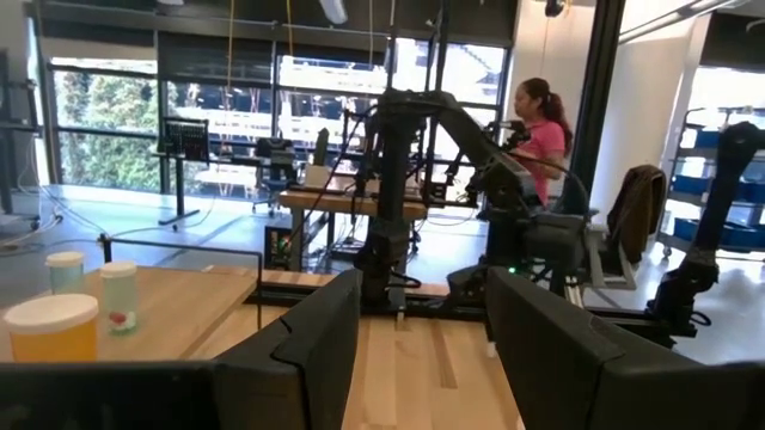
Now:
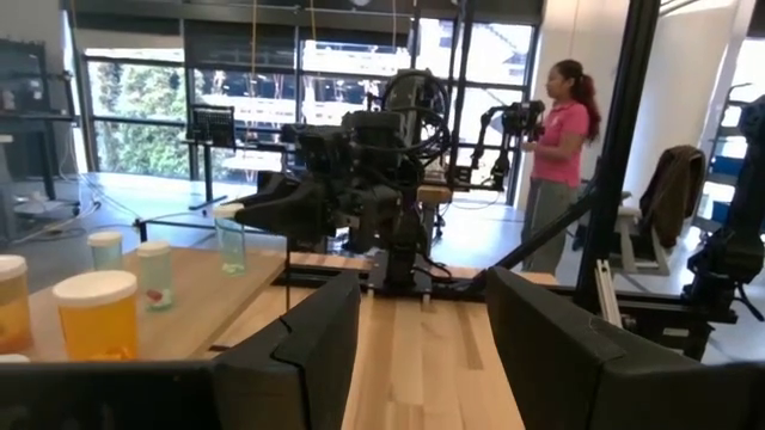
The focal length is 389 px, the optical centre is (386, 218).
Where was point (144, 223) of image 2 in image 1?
[108, 241]
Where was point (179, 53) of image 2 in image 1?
[152, 64]
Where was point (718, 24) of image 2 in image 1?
[674, 53]
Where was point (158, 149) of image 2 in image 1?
[127, 162]
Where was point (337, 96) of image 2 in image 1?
[314, 111]
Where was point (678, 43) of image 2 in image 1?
[639, 69]
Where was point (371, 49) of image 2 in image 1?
[348, 66]
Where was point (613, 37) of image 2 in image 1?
[579, 61]
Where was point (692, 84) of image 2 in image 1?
[653, 107]
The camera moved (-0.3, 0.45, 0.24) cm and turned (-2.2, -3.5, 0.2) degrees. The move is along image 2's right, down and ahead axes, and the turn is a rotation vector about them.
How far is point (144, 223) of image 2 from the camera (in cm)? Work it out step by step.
Match in image 1: (108, 241)
Lens distortion: small
Without the rotation = (108, 241) rotated by (2.2, 3.5, -0.2) degrees = (143, 226)
Shift in y = 226 - 223 = 3 px, too small to triangulate
Estimated depth ≈ 327.3 cm
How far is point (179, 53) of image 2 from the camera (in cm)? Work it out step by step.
Match in image 1: (152, 64)
Lens distortion: small
Without the rotation = (152, 64) rotated by (2.2, 3.5, -0.2) degrees = (179, 53)
Shift in x = 179 - 179 = 0 px, too small to triangulate
Estimated depth ≈ 391.0 cm
